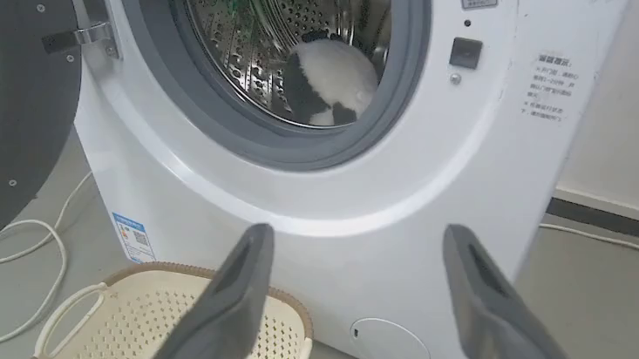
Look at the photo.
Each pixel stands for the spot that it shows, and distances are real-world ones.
How long would a straight line from the point at [289, 132] to the point at [319, 133] be? No need to be exact. Answer: 5 centimeters
How far off is the point at [319, 133] from whoever took this picture? No need to be exact. Answer: 52 centimeters
does the point at [227, 357] sit closer to the lens than the point at [388, 125] does Answer: yes
The point at [614, 78] — depth? No need to be exact. Answer: 73 centimeters
Can you estimate how far the point at [388, 125] is from the point at [614, 78]? No need to be exact. Answer: 57 centimeters
What's the distance to the point at [289, 132] from the camera position? No need to be exact. Answer: 55 centimeters
